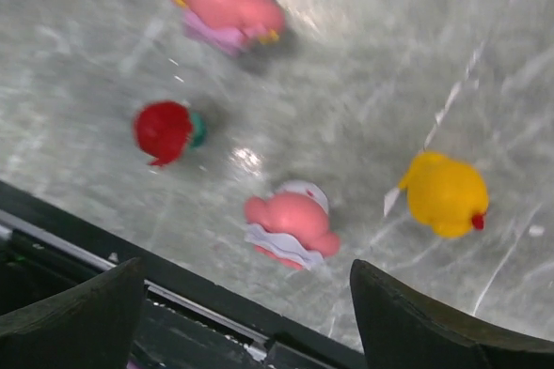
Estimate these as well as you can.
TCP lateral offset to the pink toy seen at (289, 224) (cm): right 2.1
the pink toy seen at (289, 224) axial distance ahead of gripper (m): 0.045
